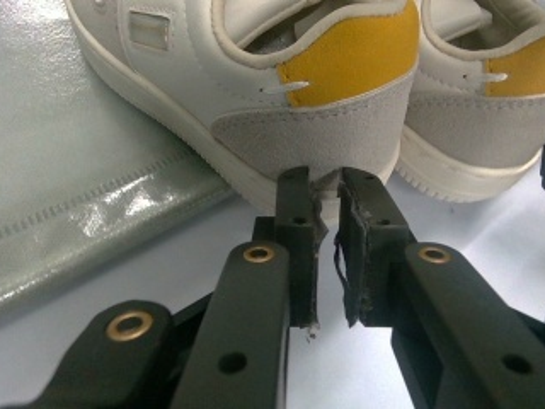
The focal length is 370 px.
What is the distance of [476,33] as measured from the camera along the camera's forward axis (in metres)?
0.132

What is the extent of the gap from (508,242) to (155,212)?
154 millimetres

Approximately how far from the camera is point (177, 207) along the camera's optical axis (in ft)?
0.459

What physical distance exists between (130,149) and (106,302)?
0.059 meters

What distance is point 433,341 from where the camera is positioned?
0.187 feet

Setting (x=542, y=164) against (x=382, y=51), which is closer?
(x=382, y=51)

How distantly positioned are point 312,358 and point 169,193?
0.079 metres

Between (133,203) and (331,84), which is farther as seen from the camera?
(133,203)

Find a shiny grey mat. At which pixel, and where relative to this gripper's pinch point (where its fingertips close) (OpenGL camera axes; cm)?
(43,171), offset (-9.5, 0.7, -3.2)

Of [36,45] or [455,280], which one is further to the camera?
[36,45]

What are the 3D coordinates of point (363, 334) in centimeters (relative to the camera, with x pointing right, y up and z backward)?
(3.3, -4.8, -13.3)

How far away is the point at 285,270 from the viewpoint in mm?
69

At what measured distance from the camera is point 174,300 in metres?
0.128

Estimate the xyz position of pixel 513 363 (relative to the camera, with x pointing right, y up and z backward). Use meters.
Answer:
(0.033, -0.022, -0.048)

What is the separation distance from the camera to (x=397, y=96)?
0.332 ft

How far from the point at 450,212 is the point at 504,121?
0.057 m

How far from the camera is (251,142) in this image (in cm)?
10.7

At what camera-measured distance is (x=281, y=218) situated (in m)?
0.082
